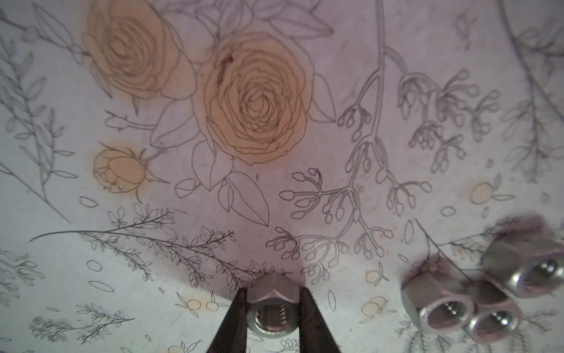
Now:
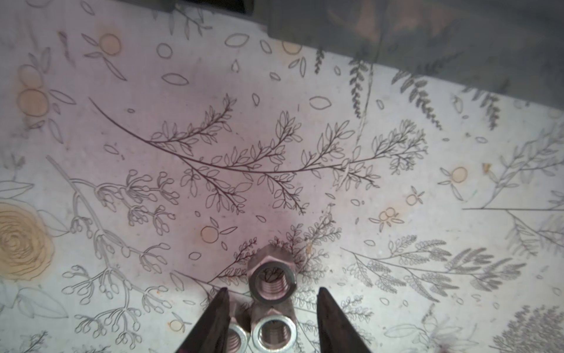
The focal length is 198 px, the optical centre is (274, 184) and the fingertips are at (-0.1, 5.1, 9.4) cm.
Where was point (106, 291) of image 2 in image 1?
[328, 213]
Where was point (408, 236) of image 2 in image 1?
out of view
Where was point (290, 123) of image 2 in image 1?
out of view
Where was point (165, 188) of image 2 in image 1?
[483, 114]
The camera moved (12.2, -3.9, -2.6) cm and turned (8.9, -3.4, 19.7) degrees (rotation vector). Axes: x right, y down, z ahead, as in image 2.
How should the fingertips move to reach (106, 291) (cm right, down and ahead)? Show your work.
Same point in image 1: (328, 213)
Lens distortion: small
Without the rotation = (328, 213) rotated by (-8.9, 3.4, -19.7) degrees = (355, 222)
Parallax in x = 355 − 106 = 249 px
Pixels from centre = 355 − 274 = 81 px
Depth = (focal length × move right − pixels from centre × move ahead) / parallax = (198 × 12.2 − 81 × (-2.6)) / 249 = (2415.6 − (-210.6)) / 249 = 2626.2 / 249 = 10.5 cm
Right of the camera ≈ -8.9 cm
Down from the camera ≈ 5.2 cm
Offset = (right, down, depth) − fingertips = (-8.9, 5.2, 10.5) − (-0.1, 5.1, 9.4) = (-8.8, 0.1, 1.1) cm
Between the fingers? no
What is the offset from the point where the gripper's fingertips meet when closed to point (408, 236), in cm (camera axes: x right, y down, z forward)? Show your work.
Same point in image 1: out of view, so can't triangulate
Depth ≈ 11.0 cm
Right of the camera ≈ 7.5 cm
Down from the camera ≈ 2.7 cm
Offset = (right, down, depth) − fingertips = (7.5, 2.7, 11.0) − (-0.1, 5.1, 9.4) = (7.6, -2.4, 1.6) cm
Between the fingers? no
